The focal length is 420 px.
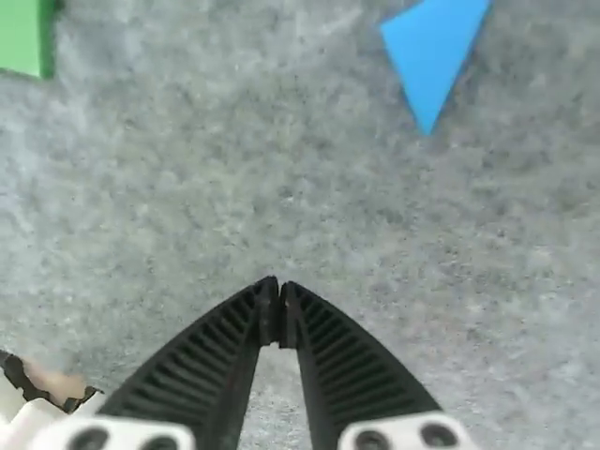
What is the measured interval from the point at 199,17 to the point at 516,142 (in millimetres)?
106

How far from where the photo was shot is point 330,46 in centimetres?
12.8

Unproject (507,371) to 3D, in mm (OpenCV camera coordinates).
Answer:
(92, 66, 187)

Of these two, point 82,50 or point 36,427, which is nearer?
point 82,50

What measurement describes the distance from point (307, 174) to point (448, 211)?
2.04 inches

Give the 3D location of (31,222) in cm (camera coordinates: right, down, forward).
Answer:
(-10.3, 0.1, 16.6)

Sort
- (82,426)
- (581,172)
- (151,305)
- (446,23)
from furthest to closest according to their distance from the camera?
(151,305)
(581,172)
(446,23)
(82,426)

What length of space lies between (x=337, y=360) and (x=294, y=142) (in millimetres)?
75

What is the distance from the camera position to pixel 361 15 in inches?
4.86

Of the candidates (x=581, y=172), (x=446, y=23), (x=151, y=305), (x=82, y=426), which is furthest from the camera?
(x=151, y=305)

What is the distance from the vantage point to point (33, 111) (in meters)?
0.144

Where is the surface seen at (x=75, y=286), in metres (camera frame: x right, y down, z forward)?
(-0.093, 0.028, 0.180)

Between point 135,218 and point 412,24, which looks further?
point 135,218

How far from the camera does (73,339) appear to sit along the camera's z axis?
193 millimetres

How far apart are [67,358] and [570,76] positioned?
228mm

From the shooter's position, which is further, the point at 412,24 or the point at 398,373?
the point at 412,24

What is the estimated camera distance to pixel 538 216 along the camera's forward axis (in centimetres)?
15.0

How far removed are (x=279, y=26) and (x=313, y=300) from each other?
8.1cm

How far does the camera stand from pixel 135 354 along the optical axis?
19.3 centimetres

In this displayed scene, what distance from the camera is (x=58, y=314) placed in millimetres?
188

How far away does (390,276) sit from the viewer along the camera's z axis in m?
0.167

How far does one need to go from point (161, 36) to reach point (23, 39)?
40 mm

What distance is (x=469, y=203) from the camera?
0.491ft
